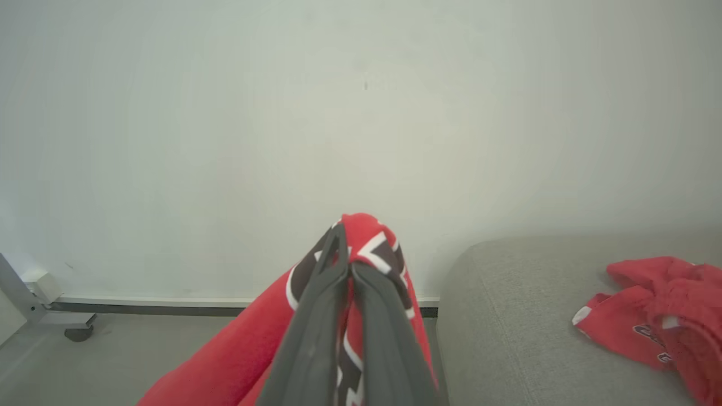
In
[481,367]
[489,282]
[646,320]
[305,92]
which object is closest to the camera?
[646,320]

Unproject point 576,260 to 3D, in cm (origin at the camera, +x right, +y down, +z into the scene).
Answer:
(29.8, 7.9, 38.4)

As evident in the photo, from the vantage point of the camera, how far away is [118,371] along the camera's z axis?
626mm

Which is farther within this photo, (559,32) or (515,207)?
(515,207)

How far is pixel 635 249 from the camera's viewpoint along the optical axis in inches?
15.41

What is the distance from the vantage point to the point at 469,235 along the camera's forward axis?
1.979 ft

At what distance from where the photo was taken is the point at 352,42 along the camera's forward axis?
45.4cm

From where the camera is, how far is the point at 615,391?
9.51 inches

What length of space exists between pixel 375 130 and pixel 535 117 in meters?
0.283

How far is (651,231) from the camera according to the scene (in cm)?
56.5

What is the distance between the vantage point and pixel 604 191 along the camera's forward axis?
1.766 feet

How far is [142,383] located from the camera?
1.963ft

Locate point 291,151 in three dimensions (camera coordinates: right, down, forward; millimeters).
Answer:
(-143, -102, 544)

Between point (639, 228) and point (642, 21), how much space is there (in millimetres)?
400

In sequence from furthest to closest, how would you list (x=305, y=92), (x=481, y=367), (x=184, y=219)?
(x=184, y=219) > (x=305, y=92) > (x=481, y=367)

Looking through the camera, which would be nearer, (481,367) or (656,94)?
(481,367)

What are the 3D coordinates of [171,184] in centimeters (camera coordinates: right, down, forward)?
(-42.0, -4.3, 59.2)

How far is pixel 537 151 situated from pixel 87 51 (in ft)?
2.821

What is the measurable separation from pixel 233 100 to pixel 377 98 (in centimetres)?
26.5

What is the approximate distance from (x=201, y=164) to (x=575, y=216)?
2.566 feet

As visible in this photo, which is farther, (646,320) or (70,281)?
(70,281)

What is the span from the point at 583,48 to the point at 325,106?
435 mm

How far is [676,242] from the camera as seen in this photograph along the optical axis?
40.2cm
